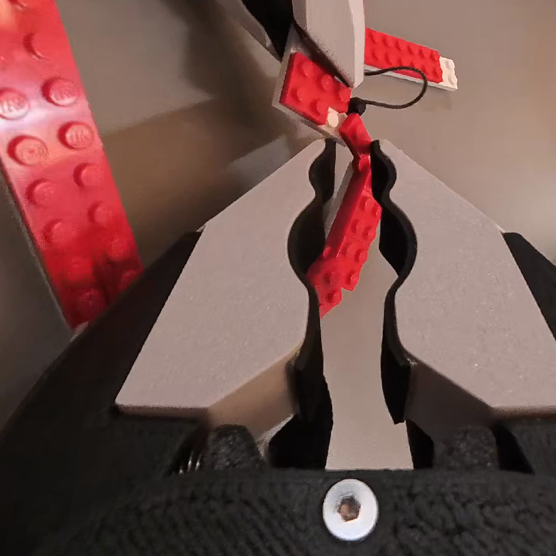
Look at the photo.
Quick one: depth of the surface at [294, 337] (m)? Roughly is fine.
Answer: 0.08 m.
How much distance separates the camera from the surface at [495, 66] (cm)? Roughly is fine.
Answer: 25 cm.
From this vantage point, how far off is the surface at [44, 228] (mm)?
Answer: 93 mm.
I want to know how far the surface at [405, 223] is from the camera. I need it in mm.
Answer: 95 mm.
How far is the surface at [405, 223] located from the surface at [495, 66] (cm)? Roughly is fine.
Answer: 22 cm.
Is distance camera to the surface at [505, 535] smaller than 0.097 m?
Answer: Yes.
